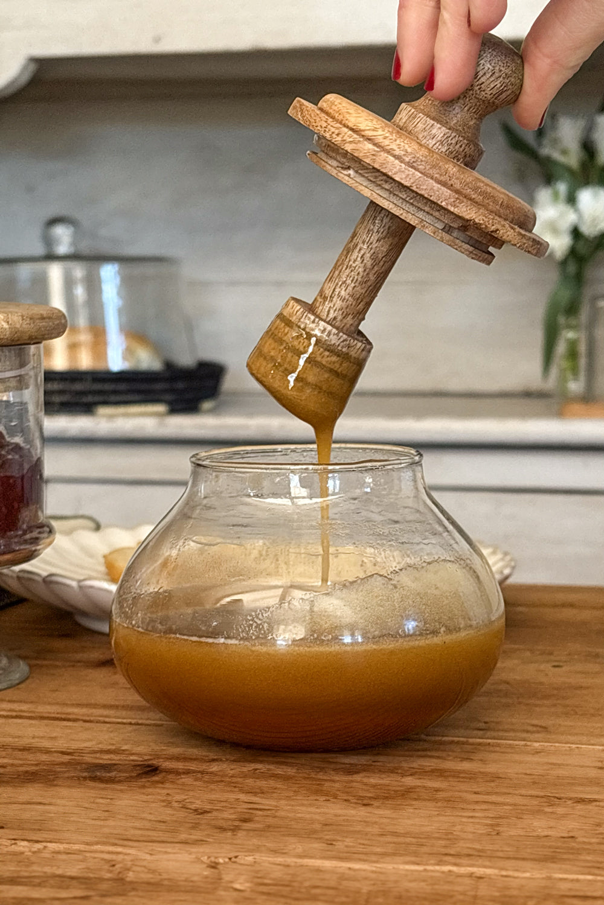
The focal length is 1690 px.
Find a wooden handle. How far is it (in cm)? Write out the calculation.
Position in the image: (442, 137)
Opposite edges: (325, 320), (507, 45)
Apparent size = √((507 - 325)² + (320 - 45)²) = 330 px
Real size ≈ 13.1 cm
Distance from the camera = focal length × real size / apparent size = 1690 × 13.1 / 330 = 67.1 cm
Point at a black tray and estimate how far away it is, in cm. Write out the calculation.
Position in the image: (131, 388)
Opposite edges: (44, 394), (220, 383)
Apparent size = √((220 - 44)² + (394 - 383)²) = 176 px
Real size ≈ 16.1 cm
Distance from the camera = focal length × real size / apparent size = 1690 × 16.1 / 176 = 154.6 cm
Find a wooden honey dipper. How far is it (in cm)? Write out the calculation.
Position in the image: (399, 204)
Opposite edges: (284, 403), (504, 41)
Apparent size = √((504 - 284)² + (403 - 41)²) = 424 px
Real size ≈ 16.6 cm
Distance from the camera = focal length × real size / apparent size = 1690 × 16.6 / 424 = 66.2 cm
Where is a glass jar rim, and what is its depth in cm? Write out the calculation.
Position in the image: (273, 449)
Opposite edges: (189, 460), (423, 456)
Apparent size = √((423 - 189)² + (460 - 456)²) = 234 px
Real size ≈ 9.0 cm
Distance from the camera = focal length × real size / apparent size = 1690 × 9.0 / 234 = 65.0 cm
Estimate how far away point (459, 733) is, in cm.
63.6
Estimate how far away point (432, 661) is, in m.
0.601
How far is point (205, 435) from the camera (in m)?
1.504
